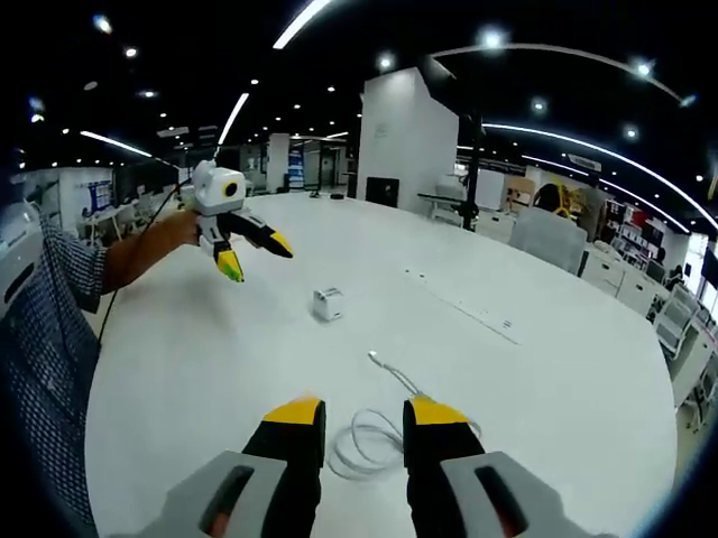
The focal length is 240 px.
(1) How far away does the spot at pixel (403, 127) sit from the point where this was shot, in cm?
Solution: About 245.3 cm
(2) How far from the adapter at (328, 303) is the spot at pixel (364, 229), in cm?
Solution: About 53.3 cm
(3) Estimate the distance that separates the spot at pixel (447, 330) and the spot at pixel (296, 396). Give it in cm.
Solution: About 22.6 cm
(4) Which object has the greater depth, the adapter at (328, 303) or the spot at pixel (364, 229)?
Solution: The spot at pixel (364, 229)
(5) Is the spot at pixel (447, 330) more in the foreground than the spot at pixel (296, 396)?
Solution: No
